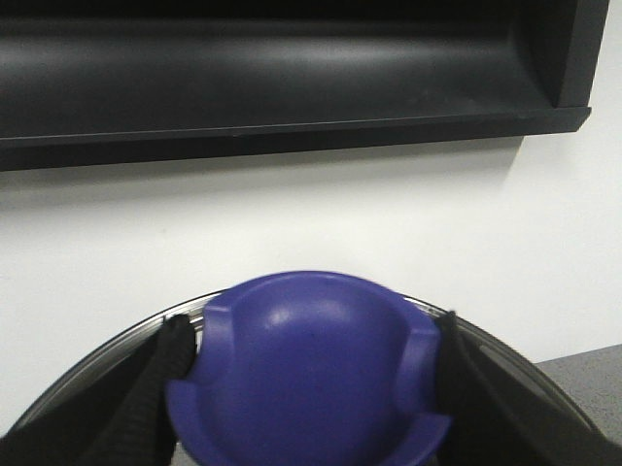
Input: Compute the depth of the blue lid knob at (312,380) in camera coordinates. Give it in centimetres. Answer in JSON.
Output: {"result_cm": 11.2}
Input: Need the closer of the point at (94,333) and the point at (187,104) to the camera. Answer in JSON.
Output: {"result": "point at (187,104)"}
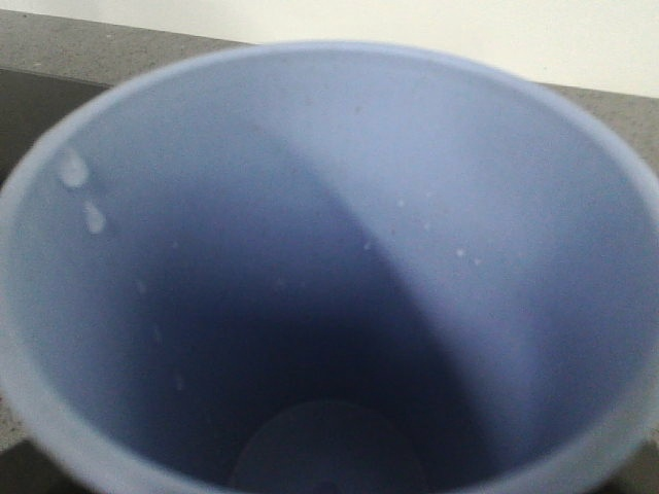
Input: Compute the depth of the point at (291,62) in camera coordinates. Give it in centimetres. Answer in JSON.
Output: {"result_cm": 11.3}
Input: Need the closer of the light blue cup at (331,257) and the point at (144,314) to the camera. Answer in JSON.
Output: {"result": "point at (144,314)"}
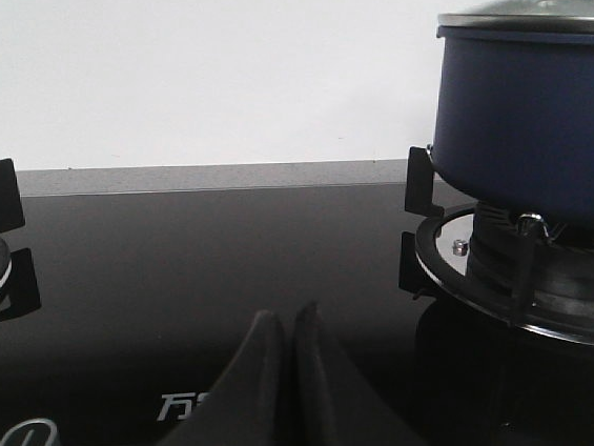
Input: Compute the depth of the pot at (529,117) in camera coordinates. Give it in centimetres. Answer in JSON.
Output: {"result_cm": 23.3}
Input: Need the closer of the point at (458,90) and the point at (149,74) to the camera. Answer in JSON.
Output: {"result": "point at (458,90)"}
